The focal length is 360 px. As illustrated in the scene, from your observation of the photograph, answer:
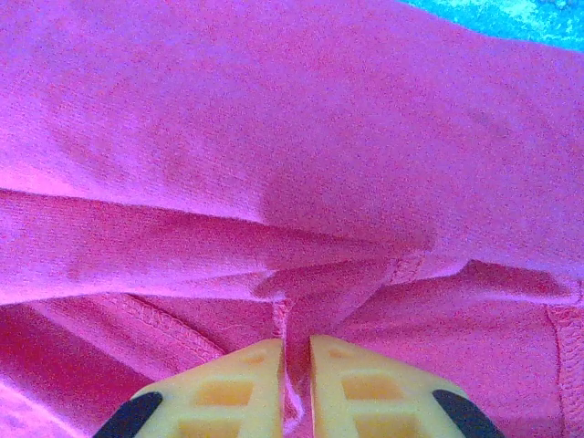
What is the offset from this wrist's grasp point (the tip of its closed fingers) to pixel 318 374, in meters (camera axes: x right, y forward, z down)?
(0.004, -0.022, -0.004)

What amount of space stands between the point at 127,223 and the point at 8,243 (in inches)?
1.14

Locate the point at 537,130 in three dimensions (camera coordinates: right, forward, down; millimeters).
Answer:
(62, 90, -23)

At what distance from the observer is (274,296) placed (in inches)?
3.58

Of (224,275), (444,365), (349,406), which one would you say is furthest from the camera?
(444,365)

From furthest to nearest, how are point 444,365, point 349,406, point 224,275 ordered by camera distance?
point 444,365 > point 224,275 > point 349,406

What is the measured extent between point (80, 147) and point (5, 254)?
3.7cm

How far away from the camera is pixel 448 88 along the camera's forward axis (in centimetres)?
8.9

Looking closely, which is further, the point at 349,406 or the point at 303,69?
the point at 303,69

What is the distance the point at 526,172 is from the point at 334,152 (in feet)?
0.16

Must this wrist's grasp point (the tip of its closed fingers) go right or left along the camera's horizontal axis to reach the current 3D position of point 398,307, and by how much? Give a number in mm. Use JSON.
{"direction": "right", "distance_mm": 29}

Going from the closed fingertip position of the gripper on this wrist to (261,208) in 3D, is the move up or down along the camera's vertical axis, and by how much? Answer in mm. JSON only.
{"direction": "up", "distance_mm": 38}

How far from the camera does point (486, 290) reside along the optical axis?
98 millimetres

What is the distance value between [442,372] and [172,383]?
83 mm

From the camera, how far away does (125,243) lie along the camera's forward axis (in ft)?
0.29

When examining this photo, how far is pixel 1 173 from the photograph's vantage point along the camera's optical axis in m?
0.08

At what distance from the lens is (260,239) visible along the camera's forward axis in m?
0.08

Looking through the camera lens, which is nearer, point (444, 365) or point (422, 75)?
point (422, 75)

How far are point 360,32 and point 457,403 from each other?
0.09 metres

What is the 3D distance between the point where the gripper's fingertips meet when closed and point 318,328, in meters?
0.009

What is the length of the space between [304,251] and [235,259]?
1.6 cm

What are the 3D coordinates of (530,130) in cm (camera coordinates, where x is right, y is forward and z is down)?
(6.0, 8.9, -2.3)

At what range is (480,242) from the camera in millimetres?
78

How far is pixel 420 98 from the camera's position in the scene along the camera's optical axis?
8.7cm

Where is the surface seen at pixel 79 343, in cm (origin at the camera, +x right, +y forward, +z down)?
(-6.8, 11.3, 4.0)

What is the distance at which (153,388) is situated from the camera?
67mm
